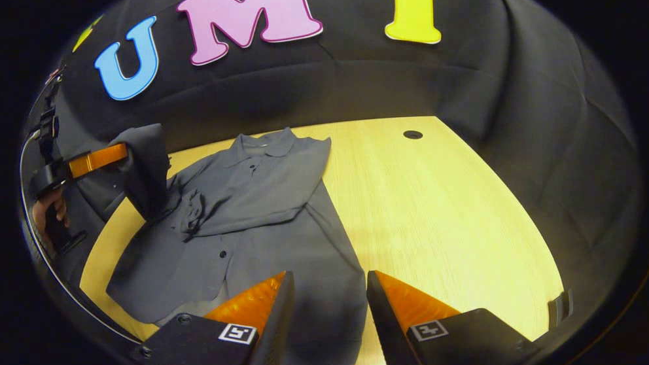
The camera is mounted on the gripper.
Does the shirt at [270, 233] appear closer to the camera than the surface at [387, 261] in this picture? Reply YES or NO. NO
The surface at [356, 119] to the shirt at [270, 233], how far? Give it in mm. 478 mm
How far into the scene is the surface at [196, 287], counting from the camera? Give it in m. 0.239 m
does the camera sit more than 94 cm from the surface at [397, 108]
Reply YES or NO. NO
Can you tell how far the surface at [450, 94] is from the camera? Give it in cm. 51.6 cm
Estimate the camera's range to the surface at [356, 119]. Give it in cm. 62.3 cm
